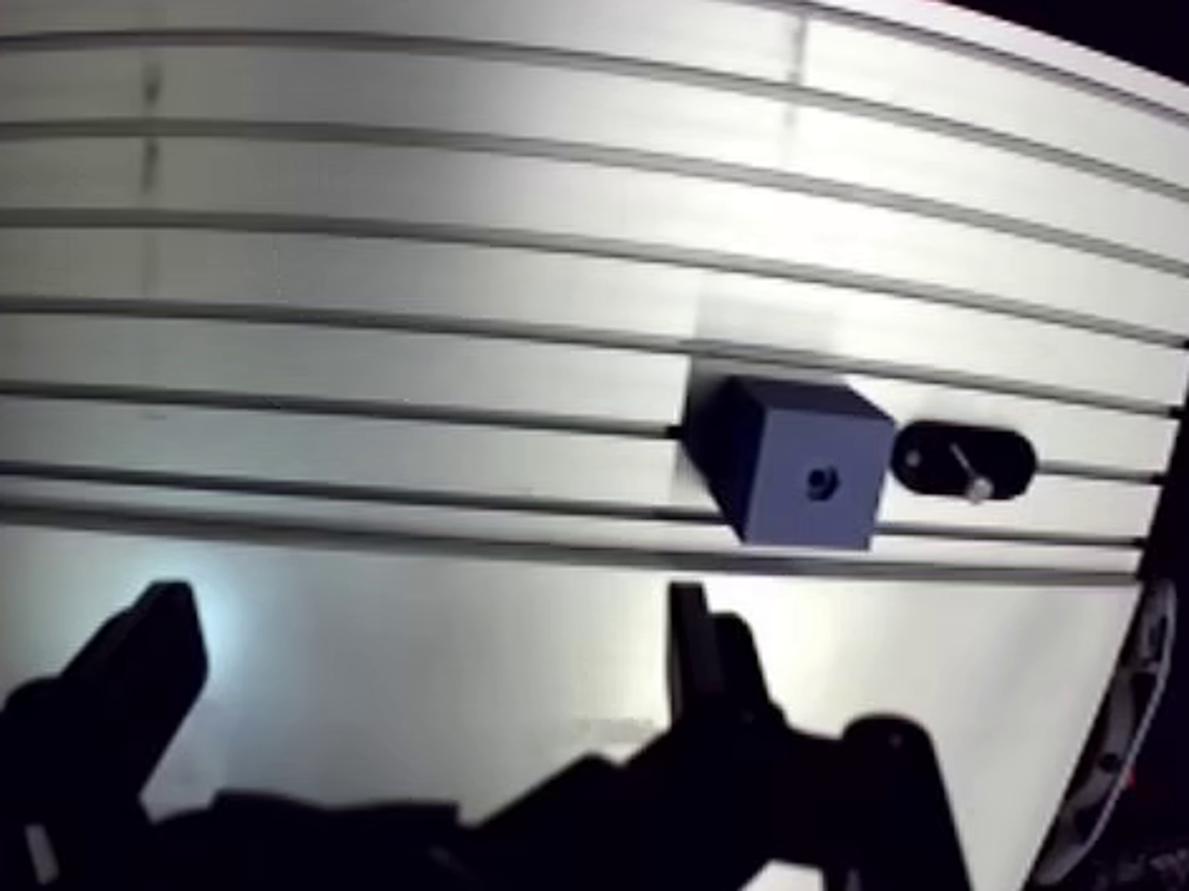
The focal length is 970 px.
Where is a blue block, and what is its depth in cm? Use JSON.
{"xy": [783, 437], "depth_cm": 48.6}
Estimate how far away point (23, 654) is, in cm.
53.1
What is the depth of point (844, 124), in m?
0.500
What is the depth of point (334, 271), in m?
0.493
